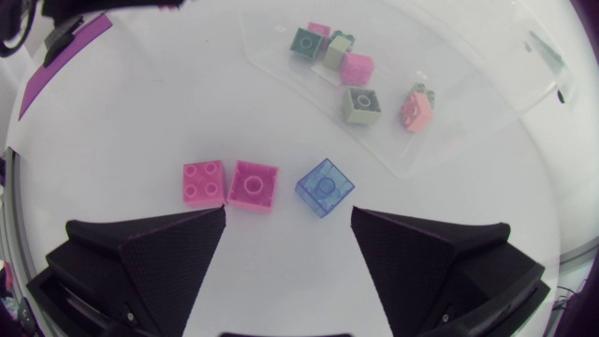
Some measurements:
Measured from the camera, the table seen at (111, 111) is 7.3 inches away.
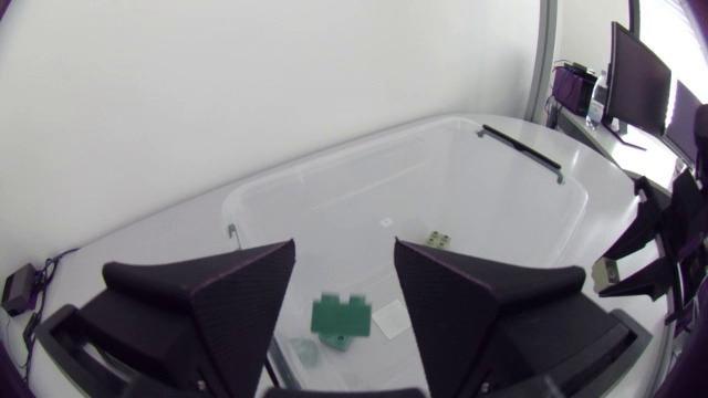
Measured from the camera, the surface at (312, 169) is 8.3 inches away.
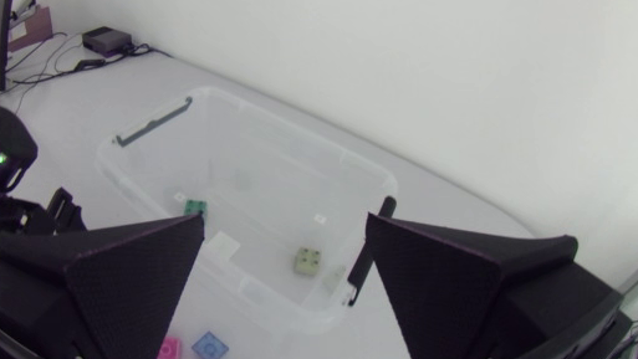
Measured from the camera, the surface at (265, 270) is 14.8 inches away.
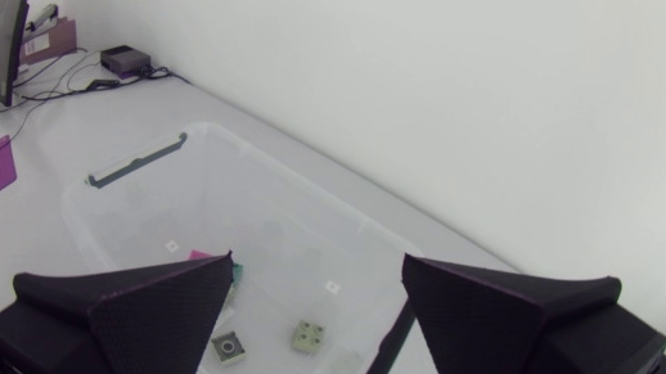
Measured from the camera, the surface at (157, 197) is 11.3 inches away.
